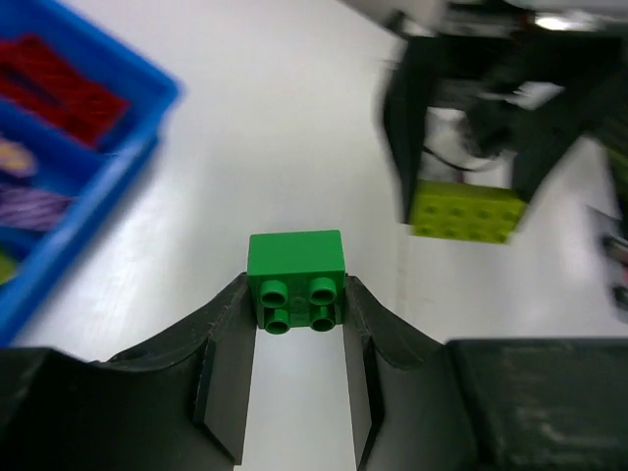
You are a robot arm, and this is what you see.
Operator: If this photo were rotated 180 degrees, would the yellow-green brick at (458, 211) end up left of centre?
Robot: yes
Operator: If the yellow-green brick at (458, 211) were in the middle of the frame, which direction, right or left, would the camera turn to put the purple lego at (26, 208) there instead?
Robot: left
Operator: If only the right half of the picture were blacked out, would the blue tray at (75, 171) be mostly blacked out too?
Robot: no
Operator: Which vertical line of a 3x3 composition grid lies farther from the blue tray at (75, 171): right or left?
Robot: right
